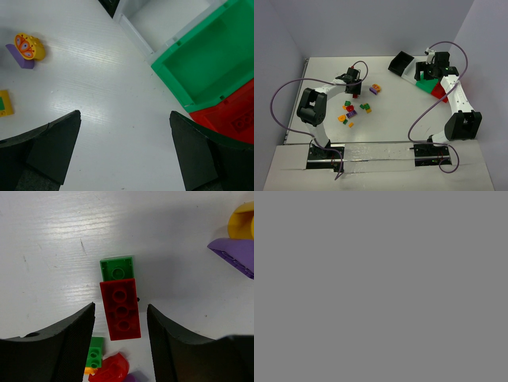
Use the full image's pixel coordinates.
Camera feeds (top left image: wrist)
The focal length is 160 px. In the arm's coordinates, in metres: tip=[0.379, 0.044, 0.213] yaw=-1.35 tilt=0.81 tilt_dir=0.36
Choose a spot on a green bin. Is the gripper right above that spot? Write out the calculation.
Green bin: at (202, 67)
Going straight down, the gripper lands at: (141, 96)
Gap right in the picture: about 0.127 m
Gap up in the picture: about 0.062 m
Picture right, in the arm's axes = (cos(yaw), sin(yaw)) = (cos(-1.35), sin(-1.35)) = (0.219, -0.976)
Picture up, in the arm's axes = (-sin(yaw), cos(yaw)) = (0.976, 0.219)
Move = gap right * picture right + gap up * picture up = 0.127 * (0.219, -0.976) + 0.062 * (0.976, 0.219) = (0.088, -0.110) m
Goal = tip + move = (0.379, 0.044) + (0.088, -0.110) = (0.467, -0.066) m
Distance to move = sqrt(0.088^2 + (-0.110)^2) = 0.141 m
Lined up (within 0.02 m)? 0.141 >= 0.02, so no
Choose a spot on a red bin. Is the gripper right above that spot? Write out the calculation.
Red bin: at (234, 115)
Going straight down, the gripper lands at: (141, 96)
Gap right in the picture: about 0.189 m
Gap up in the picture: about -0.035 m
Picture right, in the arm's axes = (cos(yaw), sin(yaw)) = (cos(-1.35), sin(-1.35)) = (0.219, -0.976)
Picture up, in the arm's axes = (-sin(yaw), cos(yaw)) = (0.976, 0.219)
Move = gap right * picture right + gap up * picture up = 0.189 * (0.219, -0.976) + (-0.035) * (0.976, 0.219) = (0.007, -0.192) m
Goal = tip + move = (0.379, 0.044) + (0.007, -0.192) = (0.386, -0.148) m
Distance to move = sqrt(0.007^2 + (-0.192)^2) = 0.192 m
Lined up (within 0.02 m)? 0.192 >= 0.02, so no
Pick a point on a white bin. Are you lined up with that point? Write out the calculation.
White bin: at (166, 15)
Going straight down, the gripper lands at: (141, 96)
Gap right in the picture: about 0.052 m
Gap up in the picture: about 0.169 m
Picture right, in the arm's axes = (cos(yaw), sin(yaw)) = (cos(-1.35), sin(-1.35)) = (0.219, -0.976)
Picture up, in the arm's axes = (-sin(yaw), cos(yaw)) = (0.976, 0.219)
Move = gap right * picture right + gap up * picture up = 0.052 * (0.219, -0.976) + 0.169 * (0.976, 0.219) = (0.176, -0.014) m
Goal = tip + move = (0.379, 0.044) + (0.176, -0.014) = (0.555, 0.030) m
Distance to move = sqrt(0.176^2 + (-0.014)^2) = 0.177 m
Lined up (within 0.02 m)? 0.177 >= 0.02, so no
